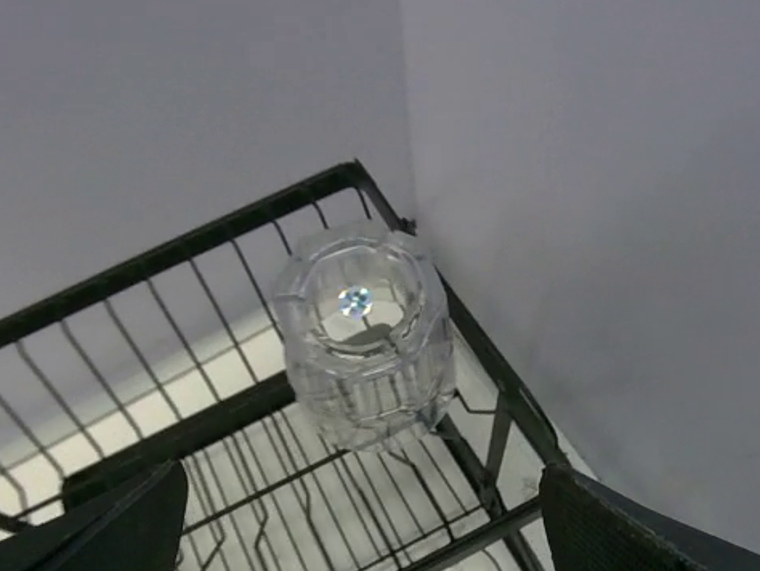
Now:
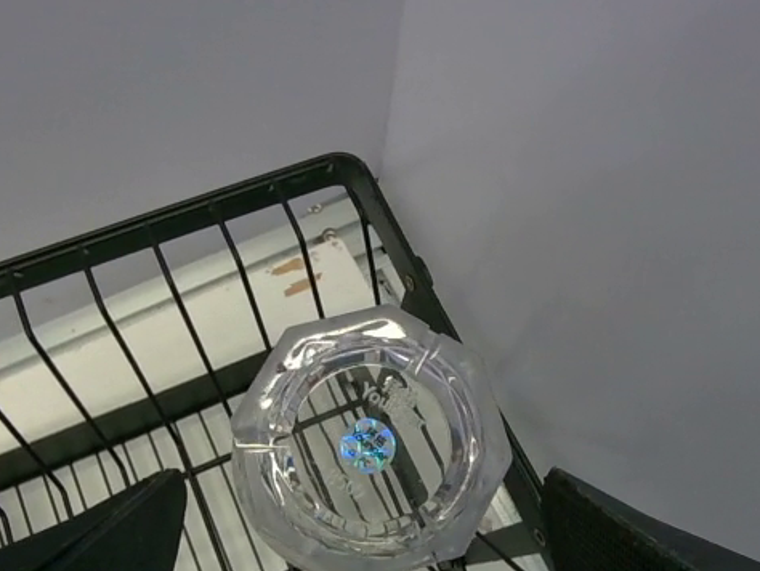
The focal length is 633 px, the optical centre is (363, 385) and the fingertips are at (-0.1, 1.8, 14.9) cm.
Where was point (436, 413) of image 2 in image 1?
[399, 280]
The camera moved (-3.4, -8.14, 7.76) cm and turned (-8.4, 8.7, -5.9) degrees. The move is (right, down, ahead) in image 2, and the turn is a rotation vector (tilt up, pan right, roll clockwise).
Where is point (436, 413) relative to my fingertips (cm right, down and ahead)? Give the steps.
Same point in image 1: (399, 280)
Lens distortion: small
Without the rotation = (399, 280) rotated by (8.4, -8.7, 5.9) degrees = (318, 181)
Disparity in y = 181 - 413 = -232 px
Pixels from centre = 181 - 385 = -204 px
Depth = (focal length * move down - pixels from centre * move ahead) / disparity = (633 * (-8.14) - (-204) * 7.76) / (-232) = (-5152.62 - (-1583.04)) / (-232) = -3569.58 / (-232) = 15.4 cm
Right of the camera = (x - centre x) * depth / focal length = (436 - 363) * 15.4 / 633 = 1.8 cm
Down from the camera = (y - centre y) * depth / focal length = (413 - 385) * 15.4 / 633 = 0.7 cm
From the fingertips = (right, down, depth) - fingertips = (1.8, 0.7, 15.4) - (-0.1, 1.8, 14.9) = (1.9, -1.1, 0.5) cm
If I closed now, would that point be between the fingertips? maybe
